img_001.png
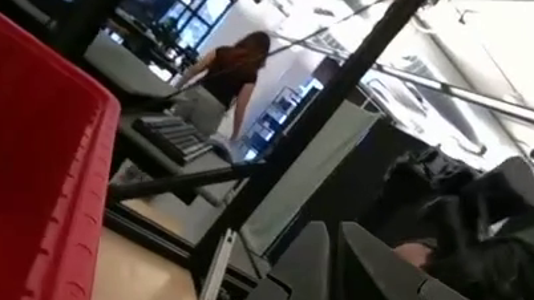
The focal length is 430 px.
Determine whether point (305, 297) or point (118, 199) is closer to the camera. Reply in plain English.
Between point (305, 297) and point (118, 199), the lens is nearest to point (305, 297).
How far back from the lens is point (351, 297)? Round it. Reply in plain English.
From the lens, point (351, 297) is about 9 centimeters away.
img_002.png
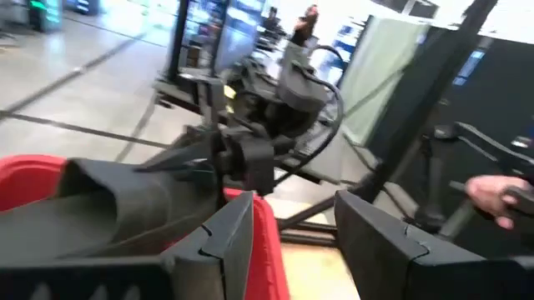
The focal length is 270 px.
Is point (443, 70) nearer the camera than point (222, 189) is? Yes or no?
no
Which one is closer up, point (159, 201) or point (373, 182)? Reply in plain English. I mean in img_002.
Measured from the camera, the closer of point (159, 201) and point (373, 182) is point (159, 201).
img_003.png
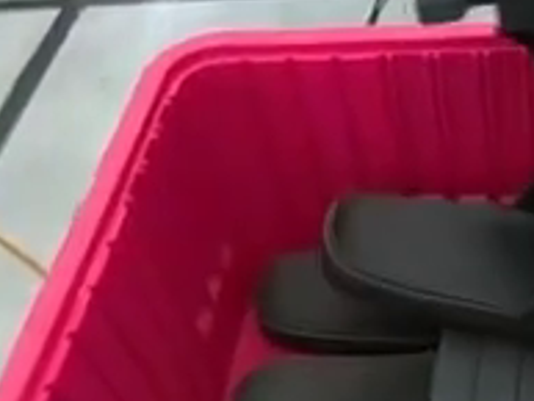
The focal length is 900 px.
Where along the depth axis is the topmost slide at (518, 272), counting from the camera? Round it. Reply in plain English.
The topmost slide at (518, 272) is at a depth of 56 centimeters.
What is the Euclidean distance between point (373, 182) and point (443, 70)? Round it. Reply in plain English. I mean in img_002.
The direct distance between point (373, 182) and point (443, 70) works out to 31 centimeters.
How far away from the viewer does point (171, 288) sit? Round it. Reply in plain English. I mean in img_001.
The scene depth at point (171, 288) is 74 centimeters.
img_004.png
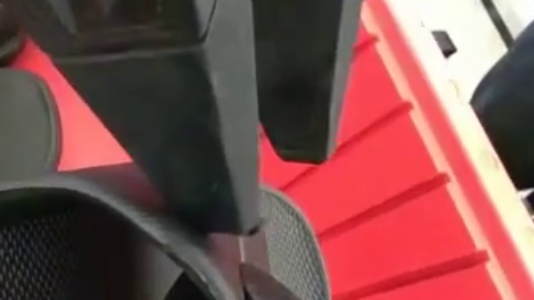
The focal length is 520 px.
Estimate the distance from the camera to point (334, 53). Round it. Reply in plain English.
Point (334, 53) lies at roughly 10 centimeters from the camera.
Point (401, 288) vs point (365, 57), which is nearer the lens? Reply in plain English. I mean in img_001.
Between point (401, 288) and point (365, 57), the one that comes first in depth is point (401, 288).
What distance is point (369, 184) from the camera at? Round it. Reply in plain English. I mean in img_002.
Point (369, 184) has a depth from the camera of 72 centimeters.
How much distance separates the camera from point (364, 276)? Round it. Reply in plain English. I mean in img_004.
From where the picture was taken, point (364, 276) is about 24 centimeters away.
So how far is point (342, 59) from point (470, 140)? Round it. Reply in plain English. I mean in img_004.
The estimated distance from point (470, 140) to point (342, 59) is 13 centimeters.
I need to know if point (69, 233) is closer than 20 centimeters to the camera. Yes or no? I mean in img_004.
yes
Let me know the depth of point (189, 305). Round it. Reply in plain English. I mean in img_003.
The picture puts point (189, 305) at a depth of 61 centimeters.
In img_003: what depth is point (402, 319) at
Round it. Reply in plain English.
Looking through the camera, point (402, 319) is about 64 centimeters away.
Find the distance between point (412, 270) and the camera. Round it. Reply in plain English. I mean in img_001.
The z-distance from the camera to point (412, 270) is 7 centimeters.
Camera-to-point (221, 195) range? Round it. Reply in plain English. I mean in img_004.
From where the picture was taken, point (221, 195) is about 9 centimeters away.
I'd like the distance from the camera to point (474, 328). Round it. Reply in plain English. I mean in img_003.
As far as I can tell, point (474, 328) is 57 centimeters from the camera.
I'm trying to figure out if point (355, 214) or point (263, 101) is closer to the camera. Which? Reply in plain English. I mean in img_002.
Of point (355, 214) and point (263, 101), the lower depth value goes to point (355, 214).
